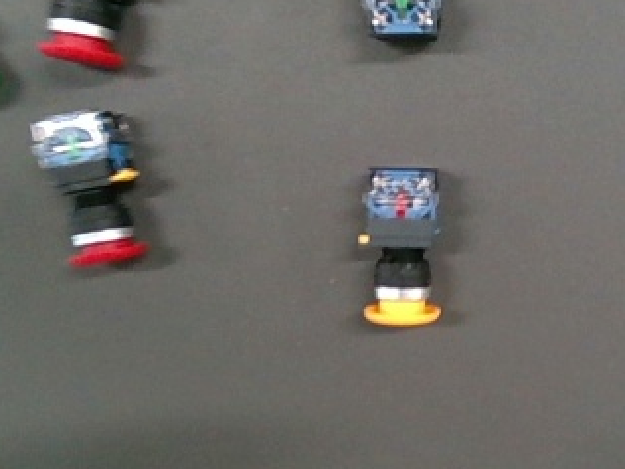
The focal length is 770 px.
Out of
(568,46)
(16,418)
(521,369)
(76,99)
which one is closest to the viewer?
(568,46)

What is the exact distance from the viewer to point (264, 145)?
16.39 inches

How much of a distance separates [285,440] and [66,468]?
0.132 meters

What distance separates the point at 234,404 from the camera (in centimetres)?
44.1

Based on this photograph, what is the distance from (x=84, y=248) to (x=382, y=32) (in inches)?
7.30

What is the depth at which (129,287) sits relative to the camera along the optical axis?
1.452ft

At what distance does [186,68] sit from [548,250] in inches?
8.33

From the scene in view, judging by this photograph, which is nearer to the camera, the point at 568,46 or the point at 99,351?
the point at 568,46

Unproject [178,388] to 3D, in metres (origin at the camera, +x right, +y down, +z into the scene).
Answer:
(-0.074, 0.088, 0.446)

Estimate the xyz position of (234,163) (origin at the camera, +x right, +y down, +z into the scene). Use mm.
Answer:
(-40, -37, 421)

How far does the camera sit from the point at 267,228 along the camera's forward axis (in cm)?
42.2

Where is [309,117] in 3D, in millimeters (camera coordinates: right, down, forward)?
(0, -60, 409)

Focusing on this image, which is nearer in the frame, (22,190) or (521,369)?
(521,369)

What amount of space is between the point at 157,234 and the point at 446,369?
0.568ft

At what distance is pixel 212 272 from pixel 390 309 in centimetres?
10.5

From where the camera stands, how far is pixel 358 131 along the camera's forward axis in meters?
0.405

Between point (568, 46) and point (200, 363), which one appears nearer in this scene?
point (568, 46)

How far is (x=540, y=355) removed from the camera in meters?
0.401

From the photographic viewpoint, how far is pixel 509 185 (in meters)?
0.392

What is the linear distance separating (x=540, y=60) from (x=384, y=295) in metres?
0.143

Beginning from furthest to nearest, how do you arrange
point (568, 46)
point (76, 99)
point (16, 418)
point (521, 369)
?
point (16, 418)
point (76, 99)
point (521, 369)
point (568, 46)

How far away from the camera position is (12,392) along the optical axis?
46.6 centimetres

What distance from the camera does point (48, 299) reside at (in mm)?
453
